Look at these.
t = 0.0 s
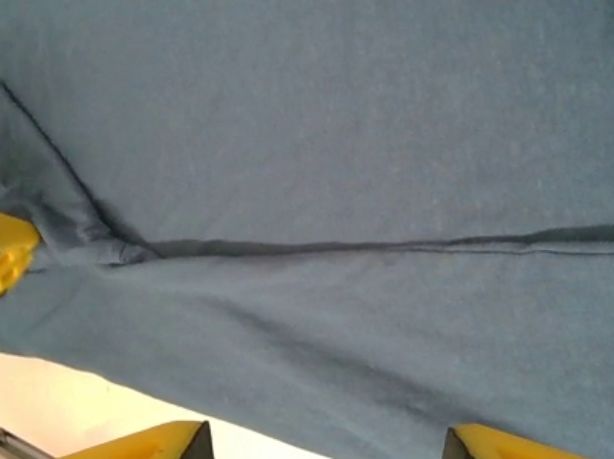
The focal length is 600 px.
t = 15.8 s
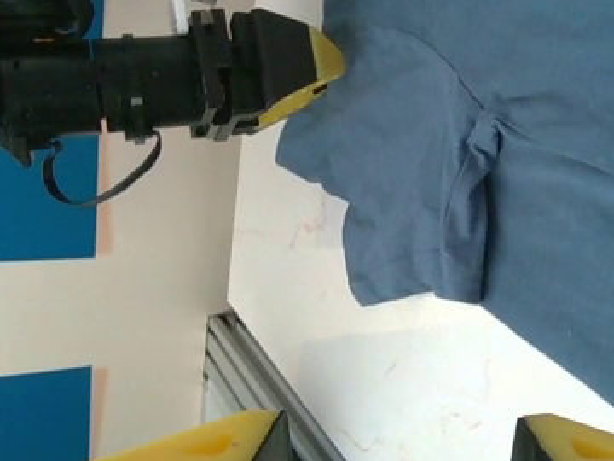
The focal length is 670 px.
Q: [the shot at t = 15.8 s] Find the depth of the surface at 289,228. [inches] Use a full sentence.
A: The depth of the surface at 289,228 is 22.9 in.
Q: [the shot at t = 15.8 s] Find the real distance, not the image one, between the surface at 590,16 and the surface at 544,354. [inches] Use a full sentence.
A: A string stretched from the surface at 590,16 to the surface at 544,354 would measure 6.0 in.
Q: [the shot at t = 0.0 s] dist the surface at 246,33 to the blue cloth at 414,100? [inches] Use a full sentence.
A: The estimated distance from the blue cloth at 414,100 to the surface at 246,33 is 3.5 in.
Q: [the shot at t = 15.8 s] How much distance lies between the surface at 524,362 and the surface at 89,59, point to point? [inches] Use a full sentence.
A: The actual distance between the surface at 524,362 and the surface at 89,59 is close to 11.0 in.
